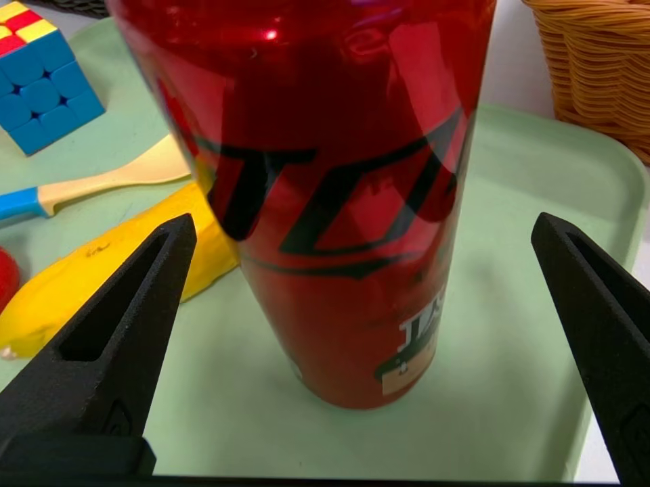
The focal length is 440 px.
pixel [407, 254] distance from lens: 3.5 inches
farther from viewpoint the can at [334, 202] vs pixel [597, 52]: pixel [597, 52]
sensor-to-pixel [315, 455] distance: 6.0 inches
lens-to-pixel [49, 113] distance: 10.1 inches
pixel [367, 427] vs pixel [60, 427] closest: pixel [60, 427]
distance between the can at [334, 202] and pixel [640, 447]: 2.6 inches
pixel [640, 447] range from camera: 2.9 inches
